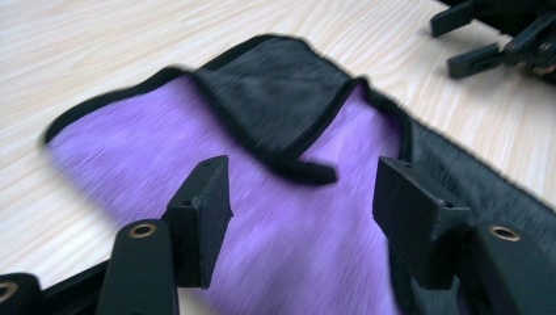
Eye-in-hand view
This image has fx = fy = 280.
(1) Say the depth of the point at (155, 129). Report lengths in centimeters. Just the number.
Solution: 16.3
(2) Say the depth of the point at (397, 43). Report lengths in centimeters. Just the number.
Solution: 30.2
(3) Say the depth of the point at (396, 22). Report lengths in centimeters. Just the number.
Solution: 33.0
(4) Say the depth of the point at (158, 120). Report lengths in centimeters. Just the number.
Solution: 16.7
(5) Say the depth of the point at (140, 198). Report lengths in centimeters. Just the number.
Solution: 13.6
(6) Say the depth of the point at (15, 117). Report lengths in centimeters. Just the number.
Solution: 16.7
